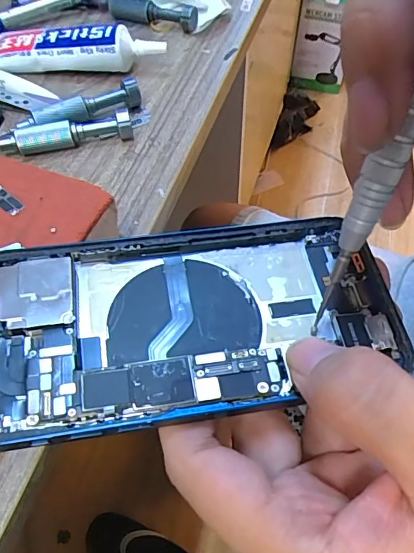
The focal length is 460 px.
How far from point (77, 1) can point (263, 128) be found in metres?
1.232

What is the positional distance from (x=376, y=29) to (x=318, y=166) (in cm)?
134.1

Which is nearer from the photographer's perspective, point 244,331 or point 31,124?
point 244,331

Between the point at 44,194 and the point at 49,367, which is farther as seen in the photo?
the point at 44,194

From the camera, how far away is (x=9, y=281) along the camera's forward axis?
0.161 metres

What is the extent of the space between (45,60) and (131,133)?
100 millimetres

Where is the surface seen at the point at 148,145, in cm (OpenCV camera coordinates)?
(-3.9, -8.6, 31.3)

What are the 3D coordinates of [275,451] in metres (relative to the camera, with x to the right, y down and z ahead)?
(0.022, 0.057, 0.144)

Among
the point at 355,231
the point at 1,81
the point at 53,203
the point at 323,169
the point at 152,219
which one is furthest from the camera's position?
the point at 323,169

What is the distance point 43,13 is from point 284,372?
0.386 meters

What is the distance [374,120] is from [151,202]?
18.4 cm

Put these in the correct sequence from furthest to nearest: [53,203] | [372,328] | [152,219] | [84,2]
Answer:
1. [84,2]
2. [152,219]
3. [53,203]
4. [372,328]

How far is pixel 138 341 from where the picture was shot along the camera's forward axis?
15.3 centimetres

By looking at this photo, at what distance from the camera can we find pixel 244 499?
0.119 meters

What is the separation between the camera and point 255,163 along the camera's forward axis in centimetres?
162.4

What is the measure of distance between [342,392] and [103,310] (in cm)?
8.7

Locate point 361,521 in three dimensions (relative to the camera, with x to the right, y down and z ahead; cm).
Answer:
(4.0, 6.3, 11.1)

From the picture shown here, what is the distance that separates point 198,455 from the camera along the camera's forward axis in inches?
5.08

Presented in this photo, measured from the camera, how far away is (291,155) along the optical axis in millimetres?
1416

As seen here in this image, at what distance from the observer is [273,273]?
0.173 metres

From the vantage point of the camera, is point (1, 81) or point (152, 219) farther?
point (1, 81)

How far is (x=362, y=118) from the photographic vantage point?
11.5 cm

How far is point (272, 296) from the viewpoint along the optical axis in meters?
0.166
